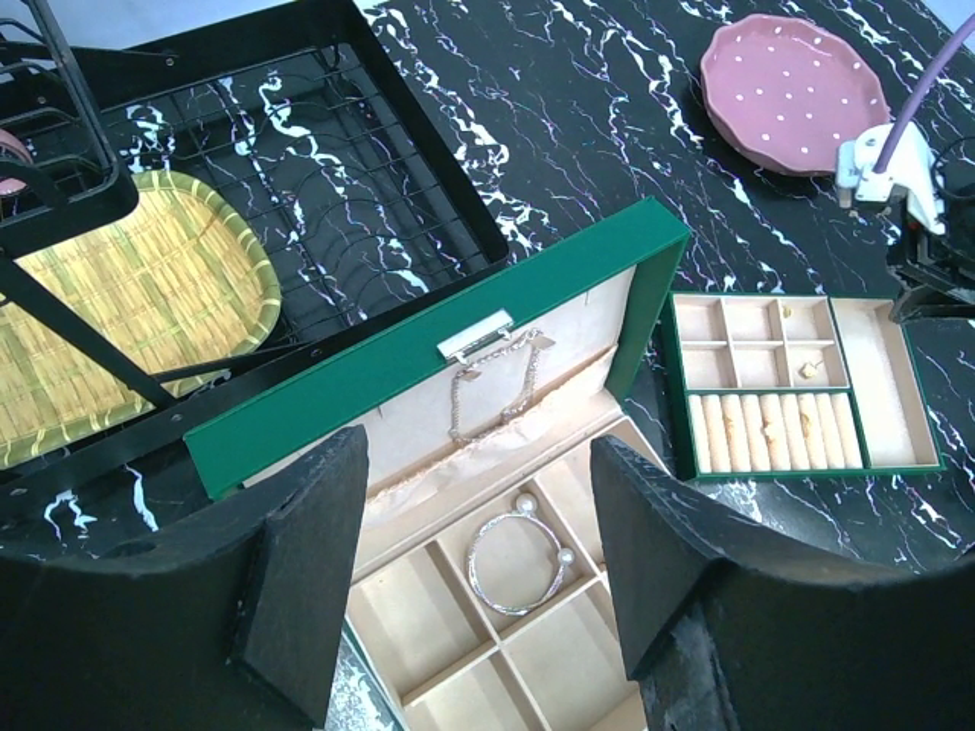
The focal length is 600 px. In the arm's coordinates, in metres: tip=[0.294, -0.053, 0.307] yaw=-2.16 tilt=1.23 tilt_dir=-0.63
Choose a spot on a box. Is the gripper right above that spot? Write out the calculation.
Box: at (794, 387)
Where the gripper would land: (439, 537)
Gap right in the picture: about 0.285 m
Gap up in the picture: about 0.128 m
Picture right, in the arm's axes = (cos(yaw), sin(yaw)) = (cos(-2.16), sin(-2.16)) = (-0.556, -0.831)
Picture up, in the arm's axes = (-sin(yaw), cos(yaw)) = (0.831, -0.556)
Move = gap right * picture right + gap up * picture up = 0.285 * (-0.556, -0.831) + 0.128 * (0.831, -0.556) = (-0.052, -0.308) m
Target = tip + move = (0.294, -0.053) + (-0.052, -0.308) = (0.242, -0.361) m
Length of the move = sqrt((-0.052)^2 + (-0.308)^2) = 0.312 m
Lined up (within 0.02 m)? 0.312 >= 0.02, so no
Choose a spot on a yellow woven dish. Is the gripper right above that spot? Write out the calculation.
Yellow woven dish: at (174, 280)
Where the gripper would land: (439, 537)
Gap right in the picture: about -0.199 m
Gap up in the picture: about 0.176 m
Picture right, in the arm's axes = (cos(yaw), sin(yaw)) = (cos(-2.16), sin(-2.16)) = (-0.556, -0.831)
Picture up, in the arm's axes = (-sin(yaw), cos(yaw)) = (0.831, -0.556)
Move = gap right * picture right + gap up * picture up = -0.199 * (-0.556, -0.831) + 0.176 * (0.831, -0.556) = (0.257, 0.068) m
Target = tip + move = (0.294, -0.053) + (0.257, 0.068) = (0.551, 0.015) m
Length of the move = sqrt(0.257^2 + 0.068^2) = 0.266 m
Lined up (within 0.02 m)? 0.266 >= 0.02, so no
